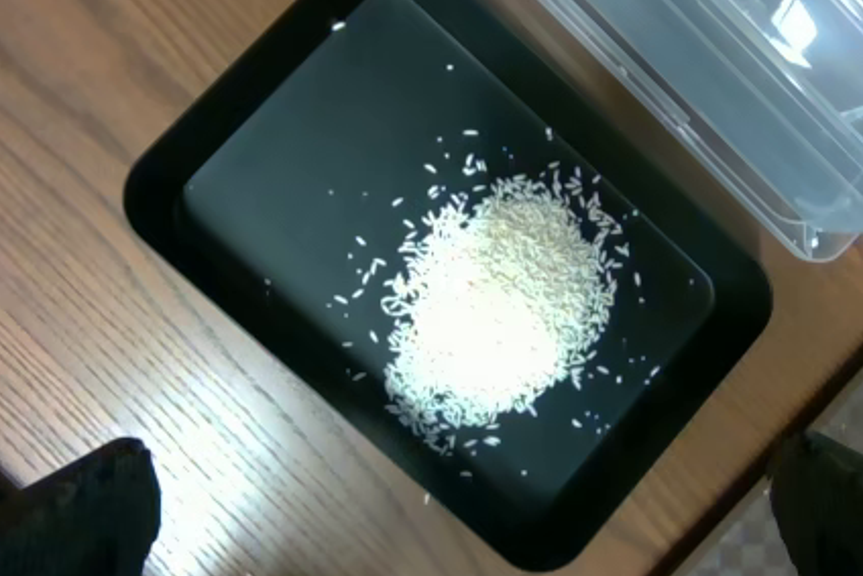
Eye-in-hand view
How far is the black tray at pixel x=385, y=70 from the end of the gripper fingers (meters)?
That's about 0.284 meters.
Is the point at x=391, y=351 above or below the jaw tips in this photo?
In the photo, the point at x=391, y=351 is above the jaw tips.
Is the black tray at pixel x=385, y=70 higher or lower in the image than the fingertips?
The black tray at pixel x=385, y=70 is higher in the image.
